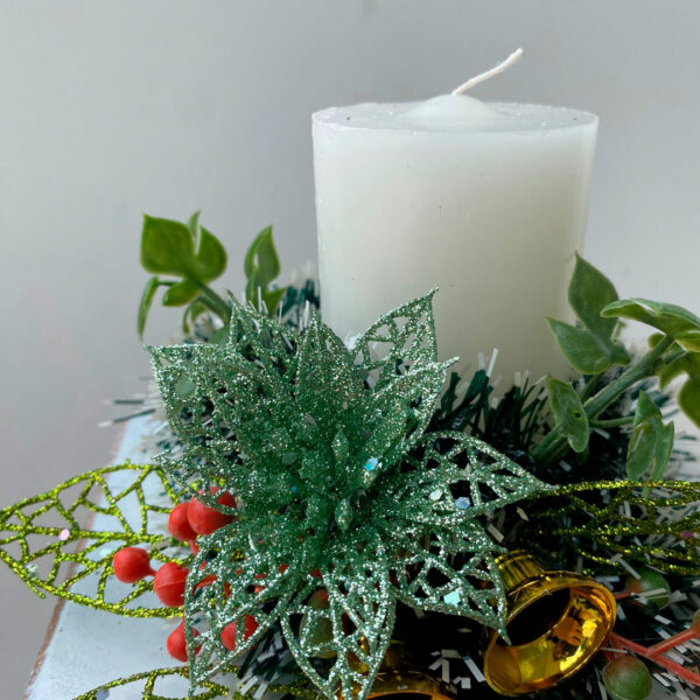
### Quick one: is the red berry cluster near column 174, row 573 under 1.7 centimeters wide?
No

### For a 20 centimeters opening, is the white pillar candle near column 455, row 219 narrow enough?
Yes

### For a two-finger grasp, how wide is the gold bell near column 545, row 625? [centimeters]
2.9

